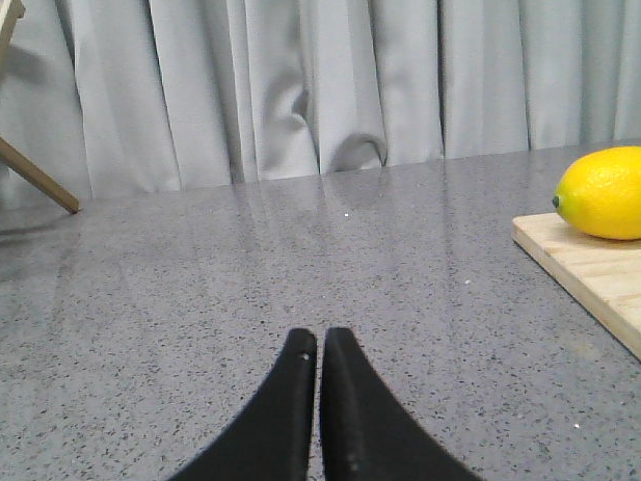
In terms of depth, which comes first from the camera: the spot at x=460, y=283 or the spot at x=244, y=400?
The spot at x=244, y=400 sits closer.
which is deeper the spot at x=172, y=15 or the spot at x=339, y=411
I'd go with the spot at x=172, y=15.
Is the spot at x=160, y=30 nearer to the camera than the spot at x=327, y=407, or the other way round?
The spot at x=327, y=407 is closer to the camera.
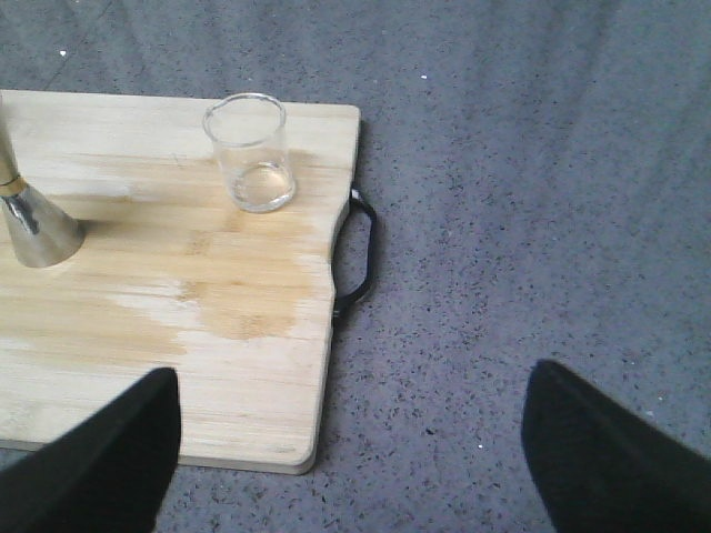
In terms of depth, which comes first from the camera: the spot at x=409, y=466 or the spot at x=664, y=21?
The spot at x=409, y=466 sits closer.
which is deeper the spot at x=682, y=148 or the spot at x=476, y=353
I'd go with the spot at x=682, y=148.
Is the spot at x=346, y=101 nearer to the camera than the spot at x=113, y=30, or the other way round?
The spot at x=346, y=101 is closer to the camera.
